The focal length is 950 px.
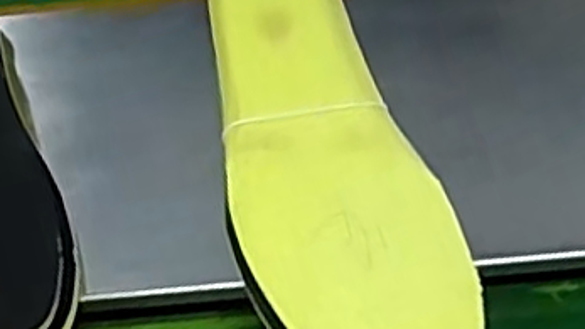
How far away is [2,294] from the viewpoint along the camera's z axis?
0.44 meters

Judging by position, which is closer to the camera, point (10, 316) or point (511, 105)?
point (10, 316)

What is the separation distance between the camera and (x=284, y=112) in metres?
0.52

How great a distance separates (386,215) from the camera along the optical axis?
0.48 metres

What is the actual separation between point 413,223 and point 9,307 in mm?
200

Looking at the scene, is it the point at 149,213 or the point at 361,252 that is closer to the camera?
the point at 361,252

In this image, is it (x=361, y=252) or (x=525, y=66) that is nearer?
(x=361, y=252)

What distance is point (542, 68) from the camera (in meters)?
0.60

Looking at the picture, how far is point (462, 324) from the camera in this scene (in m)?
0.45

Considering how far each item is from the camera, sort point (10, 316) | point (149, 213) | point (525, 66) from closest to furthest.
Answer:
point (10, 316) < point (525, 66) < point (149, 213)

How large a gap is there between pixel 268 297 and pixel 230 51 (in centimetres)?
16.5

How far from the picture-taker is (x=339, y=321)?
17.59 inches

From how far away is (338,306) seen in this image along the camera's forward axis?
45.2 cm

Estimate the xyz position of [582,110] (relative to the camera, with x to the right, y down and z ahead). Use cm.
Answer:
(17.7, -3.3, 59.3)

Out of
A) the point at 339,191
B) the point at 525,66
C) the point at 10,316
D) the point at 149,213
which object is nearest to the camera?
the point at 10,316

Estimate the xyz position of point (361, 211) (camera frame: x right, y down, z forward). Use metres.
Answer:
(0.035, 0.024, 0.481)

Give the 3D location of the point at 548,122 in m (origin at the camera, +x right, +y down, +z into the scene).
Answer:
(0.159, -0.027, 0.600)

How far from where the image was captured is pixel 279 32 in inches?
21.93

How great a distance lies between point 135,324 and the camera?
0.49 m

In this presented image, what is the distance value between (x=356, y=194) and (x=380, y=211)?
0.61 inches

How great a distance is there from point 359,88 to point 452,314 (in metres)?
0.15

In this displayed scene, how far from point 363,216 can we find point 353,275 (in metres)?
0.03
